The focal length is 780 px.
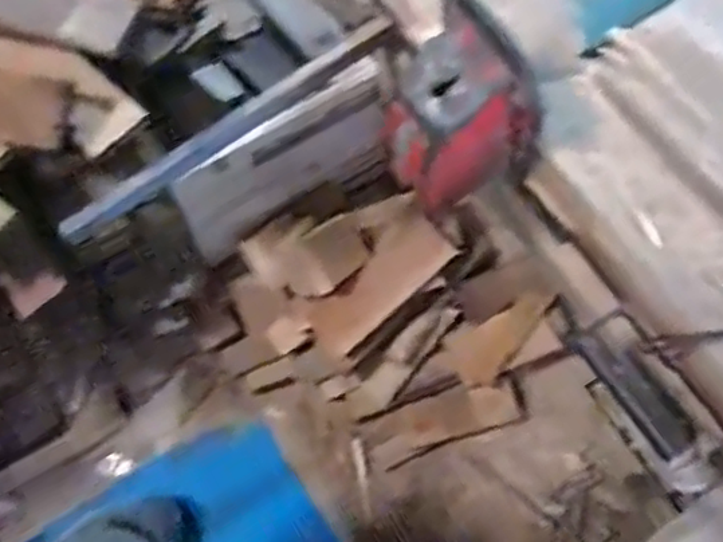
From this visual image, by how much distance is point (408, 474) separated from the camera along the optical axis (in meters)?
1.359

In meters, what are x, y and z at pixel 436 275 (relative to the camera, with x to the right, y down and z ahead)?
(0.126, 0.008, 1.297)

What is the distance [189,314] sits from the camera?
1.332 metres

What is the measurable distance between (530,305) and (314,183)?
0.428 m

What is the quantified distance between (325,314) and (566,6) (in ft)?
2.174

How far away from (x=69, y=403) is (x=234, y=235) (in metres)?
0.401

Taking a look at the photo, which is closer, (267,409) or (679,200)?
(679,200)

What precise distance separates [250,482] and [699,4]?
3.355 ft

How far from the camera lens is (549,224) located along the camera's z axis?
0.834 meters

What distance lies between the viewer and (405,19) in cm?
86.2

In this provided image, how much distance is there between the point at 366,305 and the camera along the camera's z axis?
4.289ft

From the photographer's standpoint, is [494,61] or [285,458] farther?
[285,458]

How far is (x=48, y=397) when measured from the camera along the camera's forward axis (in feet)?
4.353

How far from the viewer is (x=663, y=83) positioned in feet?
2.544

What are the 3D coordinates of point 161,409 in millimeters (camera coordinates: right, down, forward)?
(-346, 241, 1364)

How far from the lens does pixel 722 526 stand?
0.634 meters

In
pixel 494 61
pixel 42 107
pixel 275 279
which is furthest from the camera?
pixel 275 279

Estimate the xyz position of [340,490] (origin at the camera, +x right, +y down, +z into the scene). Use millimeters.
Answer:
(-37, 384, 1363)

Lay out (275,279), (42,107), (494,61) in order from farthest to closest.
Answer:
(275,279) → (42,107) → (494,61)

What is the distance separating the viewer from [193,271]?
1.308 m

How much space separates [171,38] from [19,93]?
0.687ft

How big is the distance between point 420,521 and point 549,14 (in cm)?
88.1

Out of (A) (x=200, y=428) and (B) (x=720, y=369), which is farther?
(A) (x=200, y=428)
